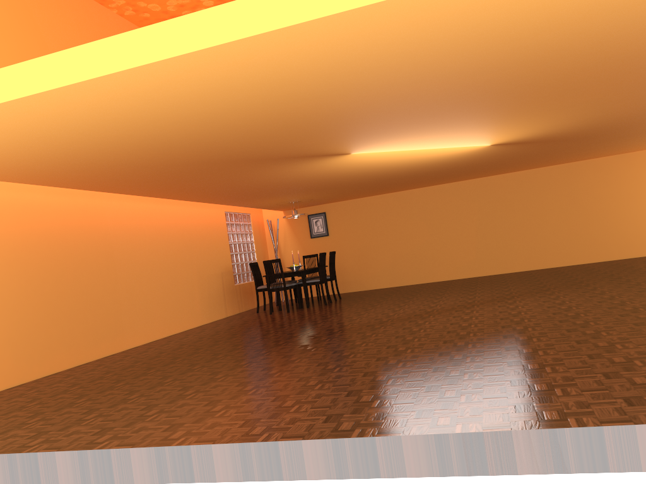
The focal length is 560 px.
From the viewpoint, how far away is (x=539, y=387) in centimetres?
260

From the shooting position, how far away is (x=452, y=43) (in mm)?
2803

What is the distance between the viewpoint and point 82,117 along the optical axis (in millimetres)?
3155

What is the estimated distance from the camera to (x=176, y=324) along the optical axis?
745 centimetres

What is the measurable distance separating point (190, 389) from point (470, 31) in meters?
2.72

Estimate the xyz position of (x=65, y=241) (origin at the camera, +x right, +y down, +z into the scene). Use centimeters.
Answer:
(-263, 0, 572)

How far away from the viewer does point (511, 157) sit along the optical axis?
25.1ft

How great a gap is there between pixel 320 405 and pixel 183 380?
158cm

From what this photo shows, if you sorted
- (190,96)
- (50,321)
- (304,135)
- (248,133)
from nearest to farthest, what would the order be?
(190,96) → (248,133) → (304,135) → (50,321)

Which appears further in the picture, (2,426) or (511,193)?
(511,193)

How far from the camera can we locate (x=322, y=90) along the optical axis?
3.29 m

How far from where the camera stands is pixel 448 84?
139 inches

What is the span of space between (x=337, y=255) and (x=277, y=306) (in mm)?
1664

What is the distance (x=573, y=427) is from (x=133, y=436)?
78.7 inches

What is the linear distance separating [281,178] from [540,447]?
485 centimetres

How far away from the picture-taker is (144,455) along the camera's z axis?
2548 millimetres

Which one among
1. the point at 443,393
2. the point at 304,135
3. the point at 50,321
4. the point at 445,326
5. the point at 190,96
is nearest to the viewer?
the point at 443,393

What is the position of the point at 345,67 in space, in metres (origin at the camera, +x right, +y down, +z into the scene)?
(0.12, -0.92, 2.93)

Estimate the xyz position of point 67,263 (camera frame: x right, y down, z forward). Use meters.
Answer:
(-2.60, 0.22, 5.70)

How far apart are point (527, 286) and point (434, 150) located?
2.33 meters

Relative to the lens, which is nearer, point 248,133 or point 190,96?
point 190,96

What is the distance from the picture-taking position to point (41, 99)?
2.78 m

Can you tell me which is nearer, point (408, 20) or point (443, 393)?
point (408, 20)
